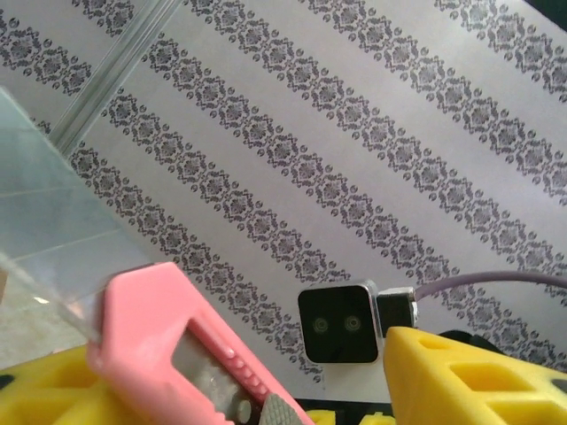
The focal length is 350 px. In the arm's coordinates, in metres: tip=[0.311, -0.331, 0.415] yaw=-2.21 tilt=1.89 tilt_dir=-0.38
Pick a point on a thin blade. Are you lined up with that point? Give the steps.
Thin blade: pixel (64, 243)
Going straight down, the gripper lands at: (263, 363)
Gap right in the picture ≈ -0.047 m
Gap up in the picture ≈ -0.037 m (measured parallel to the ground, though from here the point appears above the landing spot)
Picture right, in the arm's axes = (cos(yaw), sin(yaw)) = (cos(-2.21), sin(-2.21)) = (-0.597, -0.803)
Picture up, in the arm's axes = (-sin(yaw), cos(yaw)) = (0.803, -0.597)
Move = gap right × picture right + gap up × picture up = -0.047 × (-0.597, -0.803) + (-0.037) × (0.803, -0.597) = (-0.002, 0.060) m
New position = tip + move = (0.311, -0.331) + (-0.002, 0.060) = (0.309, -0.271) m
Distance to move = √((-0.002)² + 0.060²) = 0.060 m
Lined up (within 0.02 m)? 0.060 ≥ 0.02, so no
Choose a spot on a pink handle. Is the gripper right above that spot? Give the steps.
Pink handle: pixel (152, 303)
Going straight down, the gripper lands at: (263, 363)
Gap right in the picture ≈ -0.031 m
Gap up in the picture ≈ -0.030 m (measured parallel to the ground, though from here the point appears above the landing spot)
Picture right, in the arm's axes = (cos(yaw), sin(yaw)) = (cos(-2.21), sin(-2.21)) = (-0.597, -0.803)
Picture up, in the arm's axes = (-sin(yaw), cos(yaw)) = (0.803, -0.597)
Move = gap right × picture right + gap up × picture up = -0.031 × (-0.597, -0.803) + (-0.030) × (0.803, -0.597) = (-0.006, 0.043) m
New position = tip + move = (0.311, -0.331) + (-0.006, 0.043) = (0.305, -0.288) m
Distance to move = √((-0.006)² + 0.043²) = 0.043 m
Lined up (within 0.02 m)? 0.043 ≥ 0.02, so no
